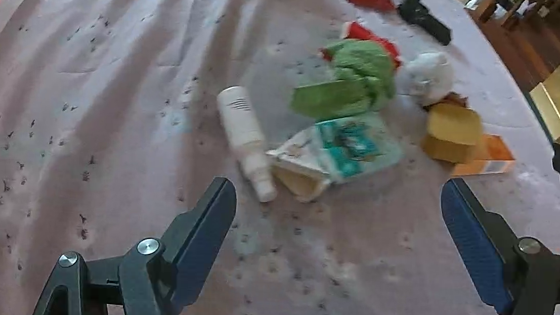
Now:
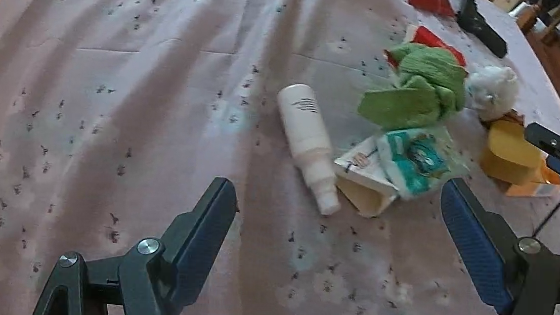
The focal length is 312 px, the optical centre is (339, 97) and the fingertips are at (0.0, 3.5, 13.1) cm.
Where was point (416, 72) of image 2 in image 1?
[344, 65]
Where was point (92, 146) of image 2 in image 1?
[60, 157]
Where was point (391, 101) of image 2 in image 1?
[321, 94]
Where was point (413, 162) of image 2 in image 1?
[343, 148]
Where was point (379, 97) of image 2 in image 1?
[309, 92]
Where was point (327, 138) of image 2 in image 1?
[260, 132]
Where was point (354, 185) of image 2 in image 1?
[289, 173]
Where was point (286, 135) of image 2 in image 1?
[225, 133]
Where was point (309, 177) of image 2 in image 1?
[245, 168]
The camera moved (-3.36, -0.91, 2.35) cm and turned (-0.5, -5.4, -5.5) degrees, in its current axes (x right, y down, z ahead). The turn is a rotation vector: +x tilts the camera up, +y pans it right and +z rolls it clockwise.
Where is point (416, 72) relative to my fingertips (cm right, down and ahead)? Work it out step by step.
Same point in image 1: (344, 65)
Lens distortion: small
Without the rotation = (344, 65) rotated by (0.5, 5.4, 5.5) degrees = (377, 64)
Parallax in x = 377 - 416 = -39 px
Pixels from centre = 377 - 339 = 38 px
Depth = (focal length * move right - pixels from centre * move ahead) / parallax = (312 * (-3.36) - 38 * 2.35) / (-39) = (-1048.32 - 89.3) / (-39) = -1137.62 / (-39) = 29.2 cm
Right of the camera = (x - centre x) * depth / focal length = (416 - 339) * 29.2 / 312 = 7.2 cm
Down from the camera = (y - centre y) * depth / focal length = (72 - 97) * 29.2 / 312 = -2.3 cm
Offset = (right, down, depth) - fingertips = (7.2, -2.3, 29.2) - (0.0, 3.5, 13.1) = (7.2, -5.8, 16.1) cm
Would closing now pinch that exact spot? no
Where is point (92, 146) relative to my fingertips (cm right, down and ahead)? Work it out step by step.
Same point in image 1: (60, 157)
Lens distortion: too large to triangulate
Estimated depth: about 16.2 cm
Right of the camera: about -17.0 cm
Down from the camera: about 3.4 cm
Offset = (right, down, depth) - fingertips = (-17.0, 3.4, 16.2) - (0.0, 3.5, 13.1) = (-17.0, -0.1, 3.1) cm
Would closing now pinch that exact spot? no
